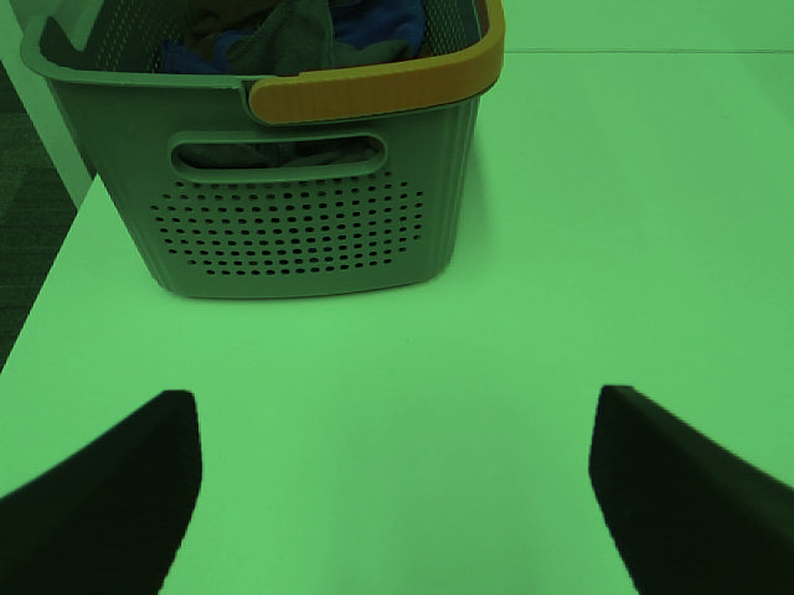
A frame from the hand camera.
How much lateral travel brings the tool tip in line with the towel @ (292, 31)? 2.7 in to the left
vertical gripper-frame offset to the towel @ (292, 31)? 3.0 in up
